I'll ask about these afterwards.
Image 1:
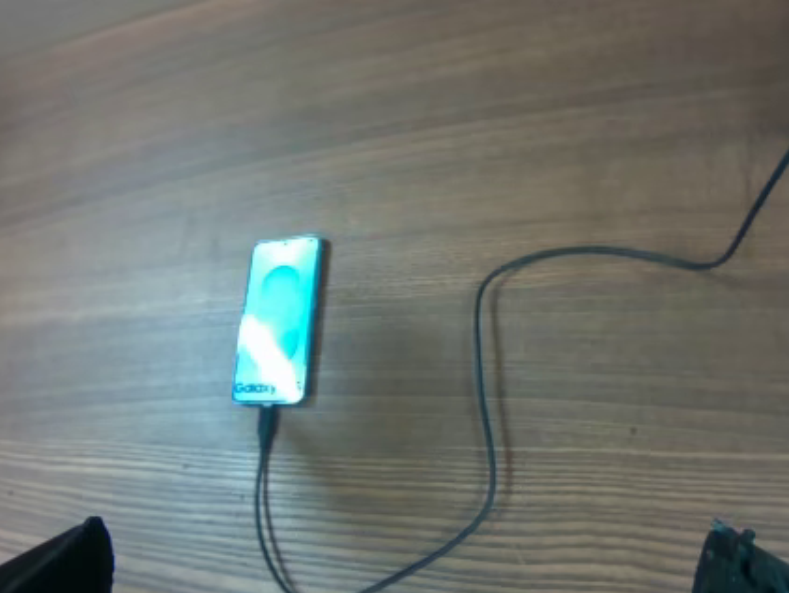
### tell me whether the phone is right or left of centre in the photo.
left

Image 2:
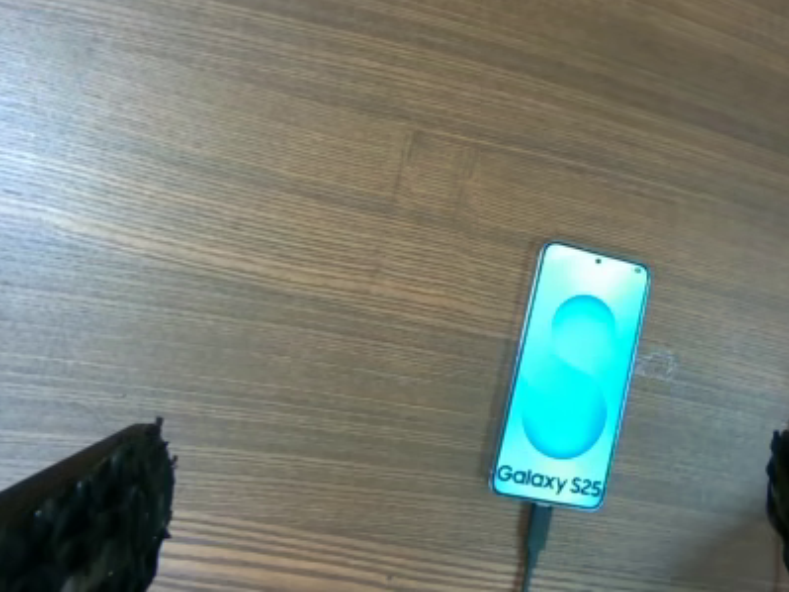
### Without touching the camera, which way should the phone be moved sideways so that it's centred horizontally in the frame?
left

